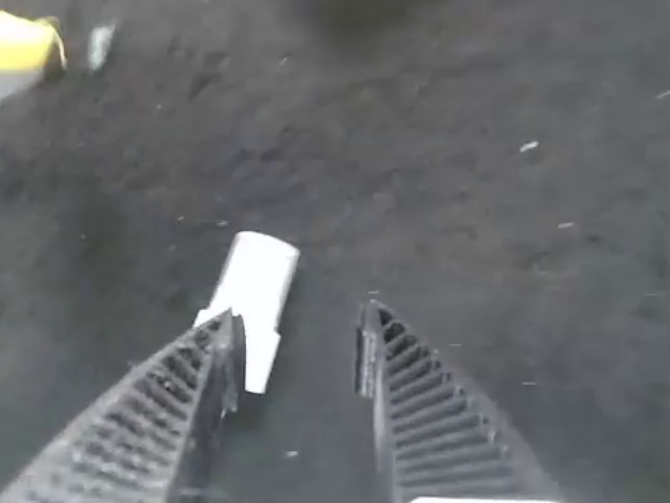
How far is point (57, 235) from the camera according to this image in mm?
187

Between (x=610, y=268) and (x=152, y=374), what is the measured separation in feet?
0.454

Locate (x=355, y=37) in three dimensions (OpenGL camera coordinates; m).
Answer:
(0.006, 0.069, -0.200)

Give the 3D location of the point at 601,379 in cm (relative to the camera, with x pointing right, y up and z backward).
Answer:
(7.5, -3.6, -18.2)

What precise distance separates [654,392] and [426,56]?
0.119 m

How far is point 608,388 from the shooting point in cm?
18.1

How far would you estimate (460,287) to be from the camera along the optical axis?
186 millimetres

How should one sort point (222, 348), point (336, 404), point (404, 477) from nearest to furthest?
point (404, 477) → point (222, 348) → point (336, 404)

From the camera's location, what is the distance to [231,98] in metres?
0.195

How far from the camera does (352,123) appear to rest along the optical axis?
195 millimetres

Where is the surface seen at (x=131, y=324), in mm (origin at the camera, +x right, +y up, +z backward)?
(-62, -22, -183)

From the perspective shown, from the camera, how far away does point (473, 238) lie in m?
0.188

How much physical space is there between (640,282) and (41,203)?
18.2 centimetres

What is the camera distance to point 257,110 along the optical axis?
195 millimetres

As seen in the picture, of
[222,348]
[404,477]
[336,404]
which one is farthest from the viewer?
[336,404]

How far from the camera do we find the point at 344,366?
0.181m

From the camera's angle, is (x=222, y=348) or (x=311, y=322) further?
(x=311, y=322)

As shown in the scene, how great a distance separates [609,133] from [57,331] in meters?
0.178

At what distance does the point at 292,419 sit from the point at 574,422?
0.260 feet

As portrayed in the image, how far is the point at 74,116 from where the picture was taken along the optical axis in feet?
0.634

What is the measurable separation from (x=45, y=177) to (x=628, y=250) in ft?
0.587

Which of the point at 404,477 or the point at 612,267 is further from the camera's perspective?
the point at 612,267

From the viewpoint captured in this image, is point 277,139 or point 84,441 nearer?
point 84,441
